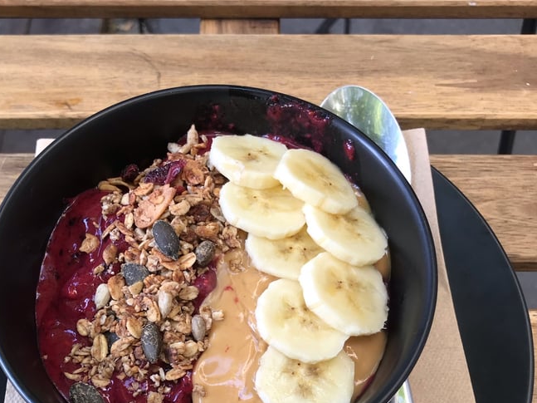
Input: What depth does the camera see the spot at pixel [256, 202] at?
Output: about 31.8 centimetres
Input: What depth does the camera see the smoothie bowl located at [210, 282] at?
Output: about 31.0 centimetres
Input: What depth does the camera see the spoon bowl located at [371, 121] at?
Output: about 35.5 centimetres
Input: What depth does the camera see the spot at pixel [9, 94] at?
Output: about 38.5 centimetres
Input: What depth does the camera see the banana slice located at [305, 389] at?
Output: about 29.1 centimetres
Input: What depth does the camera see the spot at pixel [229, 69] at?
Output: about 39.1 centimetres
